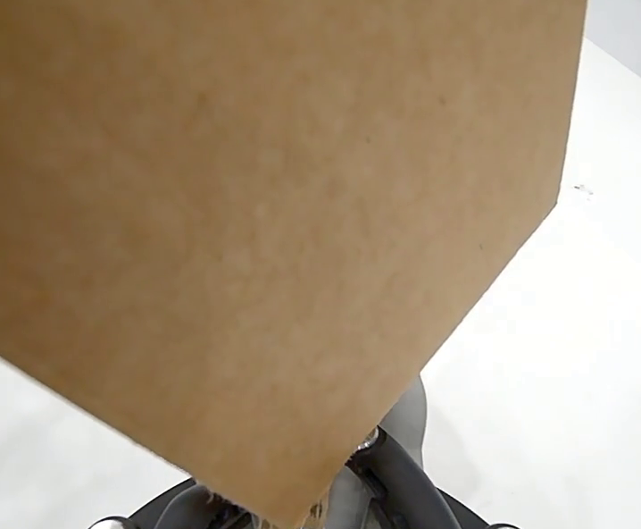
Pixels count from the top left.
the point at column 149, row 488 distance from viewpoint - 21.8 cm
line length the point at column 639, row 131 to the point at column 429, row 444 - 30.9 cm
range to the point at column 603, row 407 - 22.1 cm
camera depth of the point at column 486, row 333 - 25.4 cm
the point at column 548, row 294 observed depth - 26.6 cm
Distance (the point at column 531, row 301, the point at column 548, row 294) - 1.3 cm
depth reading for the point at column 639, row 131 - 34.6 cm
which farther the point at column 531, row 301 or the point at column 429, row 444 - The point at column 531, row 301
